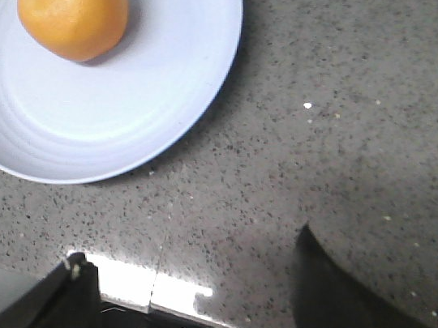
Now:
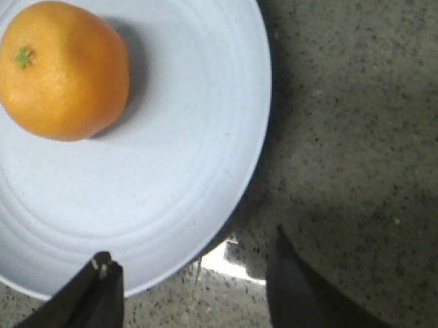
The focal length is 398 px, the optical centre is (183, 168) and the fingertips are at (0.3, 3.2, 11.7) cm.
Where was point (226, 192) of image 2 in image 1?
[205, 97]
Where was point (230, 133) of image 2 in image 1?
[209, 56]
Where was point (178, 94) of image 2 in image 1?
[166, 30]
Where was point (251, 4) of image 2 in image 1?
out of view
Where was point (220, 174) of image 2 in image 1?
[201, 86]
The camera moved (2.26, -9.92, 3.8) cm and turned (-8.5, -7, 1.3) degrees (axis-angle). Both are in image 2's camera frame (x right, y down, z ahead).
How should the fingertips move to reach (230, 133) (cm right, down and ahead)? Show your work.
Match in image 1: (209, 56)
Lens distortion: small
Without the rotation = (209, 56) rotated by (8.5, 7, -1.3) degrees = (258, -15)
Shift in y = -15 - 133 = -148 px
Pixels from centre = -15 - 168 = -183 px
Depth = (focal length × move down - pixels from centre × move ahead) / shift = (398 × (-9.92) - (-183) × 3.8) / (-148) = (-3948.16 - (-695.4)) / (-148) = -3252.76 / (-148) = 22.0 cm
Right of the camera = (x - centre x) × depth / focal length = (230 - 183) × 22.0 / 398 = 2.6 cm
Down from the camera = (y - centre y) × depth / focal length = (133 - 168) × 22.0 / 398 = -1.9 cm
From the fingertips = (right, down, depth) - fingertips = (2.6, -1.9, 22.0) - (0.3, 3.2, 11.7) = (2.3, -5.1, 10.3) cm
Would the fingertips close on that exact spot? no
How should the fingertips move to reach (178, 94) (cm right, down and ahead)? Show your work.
Match in image 1: (166, 30)
Lens distortion: small
Without the rotation = (166, 30) rotated by (8.5, 7, -1.3) degrees = (211, -41)
Shift in y = -41 - 94 = -135 px
Pixels from centre = -41 - 168 = -209 px
Depth = (focal length × move down - pixels from centre × move ahead) / shift = (398 × (-9.92) - (-209) × 3.8) / (-135) = (-3948.16 - (-794.2)) / (-135) = -3153.96 / (-135) = 23.4 cm
Right of the camera = (x - centre x) × depth / focal length = (178 - 183) × 23.4 / 398 = -0.3 cm
Down from the camera = (y - centre y) × depth / focal length = (94 - 168) × 23.4 / 398 = -4.4 cm
From the fingertips = (right, down, depth) - fingertips = (-0.3, -4.4, 23.4) - (0.3, 3.2, 11.7) = (-0.6, -7.6, 11.7) cm
Would the fingertips close on that exact spot? no
